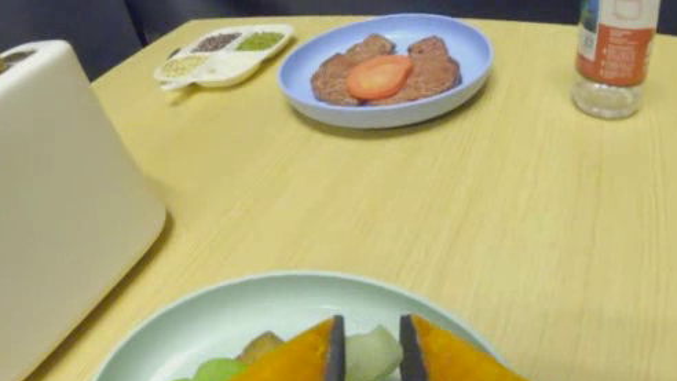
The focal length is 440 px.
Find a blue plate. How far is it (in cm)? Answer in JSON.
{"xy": [402, 29], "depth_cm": 51.0}
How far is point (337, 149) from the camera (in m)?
0.363
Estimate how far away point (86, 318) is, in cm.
21.9
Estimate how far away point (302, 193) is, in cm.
31.7
